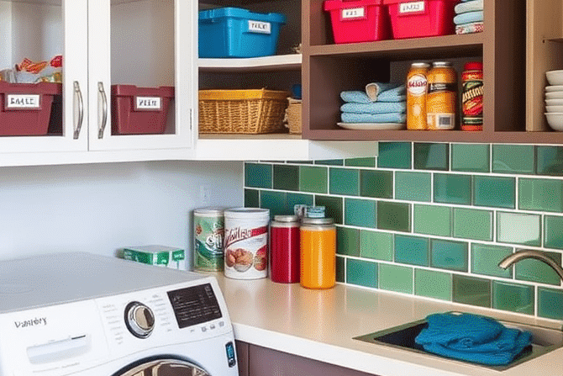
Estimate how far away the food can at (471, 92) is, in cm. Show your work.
Endpoints: (471, 61), (471, 131)
True size ≈ 17.0 cm
Size in the image = 131 − 61 = 70 px
Focal length ≈ 910 px
Distance = focal length × true size / size in the image = 910 × 17.0 / 70 = 221.0 cm
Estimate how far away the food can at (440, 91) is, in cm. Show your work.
Endpoints: (441, 61), (441, 129)
True size ≈ 17.2 cm
Size in the image = 129 − 61 = 68 px
Distance = focal length × true size / size in the image = 910 × 17.2 / 68 = 230.2 cm
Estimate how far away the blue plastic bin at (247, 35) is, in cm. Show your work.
Endpoints: (198, 20), (286, 20)
True size ≈ 26.1 cm
Size in the image = 286 − 198 = 88 px
Distance = focal length × true size / size in the image = 910 × 26.1 / 88 = 269.9 cm
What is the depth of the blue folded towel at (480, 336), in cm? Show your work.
Endpoints: (422, 328), (529, 348)
True size ≈ 25.7 cm
Size in the image = √((529 − 422)² + (348 − 328)²) = 109 px
Distance = focal length × true size / size in the image = 910 × 25.7 / 109 = 214.6 cm
